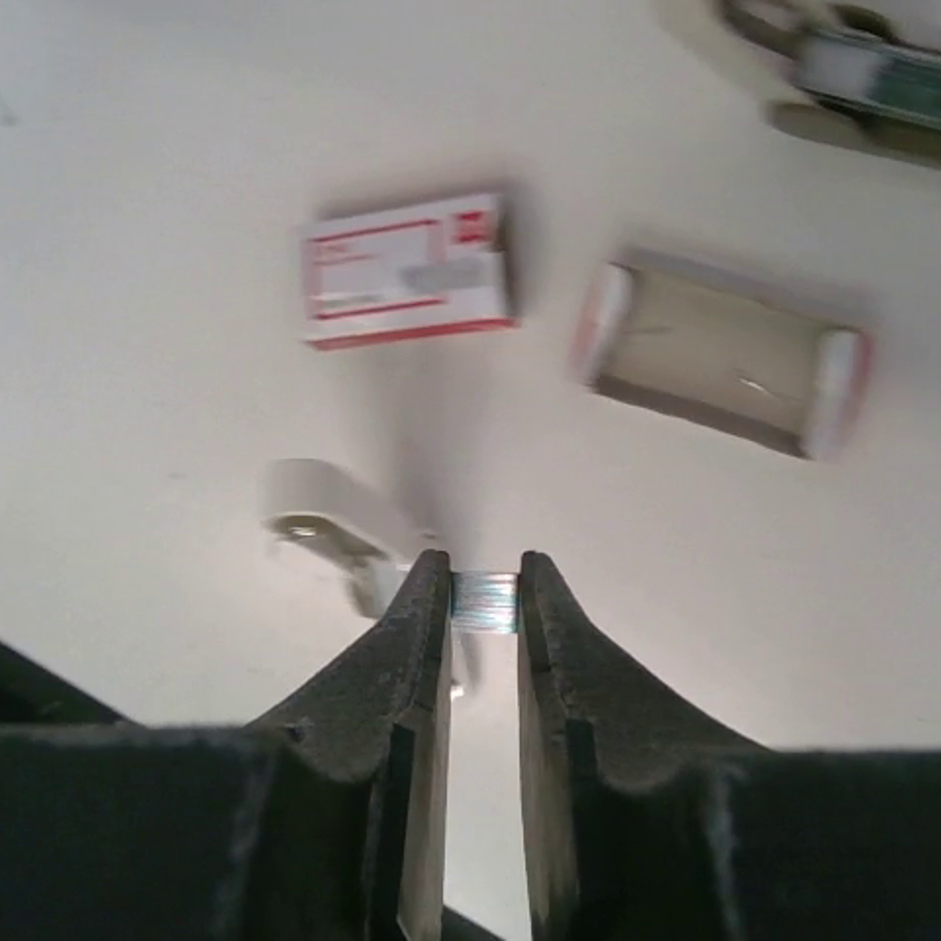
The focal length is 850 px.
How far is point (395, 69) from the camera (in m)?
0.263
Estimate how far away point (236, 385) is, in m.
0.293
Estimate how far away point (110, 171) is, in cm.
29.6
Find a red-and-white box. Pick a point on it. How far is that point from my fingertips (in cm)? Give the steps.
Where the fingertips would meet: pixel (486, 568), depth ≈ 14.9 cm
Red-and-white box: pixel (406, 265), depth ≈ 25.3 cm
Ahead = object depth - fingertip depth = 25.3 - 14.9 = 10.4 cm
Right of the fingertips ≈ -2.5 cm
Down from the fingertips ≈ -7.9 cm
Straight-line distance = √(ahead² + right² + down²) = √(10.4² + (-2.5)² + (-7.9)²) = 13.3 cm
